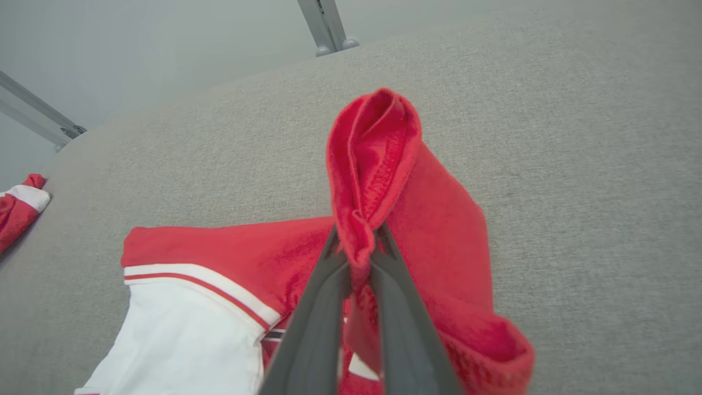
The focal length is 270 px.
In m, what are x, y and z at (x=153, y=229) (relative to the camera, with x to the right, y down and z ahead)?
(-0.184, 0.031, 0.250)

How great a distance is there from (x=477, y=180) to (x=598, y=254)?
0.08 meters

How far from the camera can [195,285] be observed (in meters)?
0.20

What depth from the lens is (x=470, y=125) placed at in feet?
0.74

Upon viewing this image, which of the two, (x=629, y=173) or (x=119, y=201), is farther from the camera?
(x=119, y=201)

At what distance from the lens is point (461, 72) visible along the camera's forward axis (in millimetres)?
265

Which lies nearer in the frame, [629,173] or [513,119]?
[629,173]

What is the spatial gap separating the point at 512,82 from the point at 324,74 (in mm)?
209

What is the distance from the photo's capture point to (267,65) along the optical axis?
0.69 metres

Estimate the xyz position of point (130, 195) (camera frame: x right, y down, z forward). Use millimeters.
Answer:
(-264, -2, 320)

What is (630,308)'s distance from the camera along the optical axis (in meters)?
0.14

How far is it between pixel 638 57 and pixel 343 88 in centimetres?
27.1

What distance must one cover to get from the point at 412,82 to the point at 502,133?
0.351 ft

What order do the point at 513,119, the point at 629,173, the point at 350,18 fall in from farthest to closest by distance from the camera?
the point at 350,18 > the point at 513,119 > the point at 629,173

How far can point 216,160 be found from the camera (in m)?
0.30

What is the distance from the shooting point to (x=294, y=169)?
0.26m

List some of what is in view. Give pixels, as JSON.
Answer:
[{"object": "jersey", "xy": [439, 219]}]

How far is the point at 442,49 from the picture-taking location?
11.69 inches
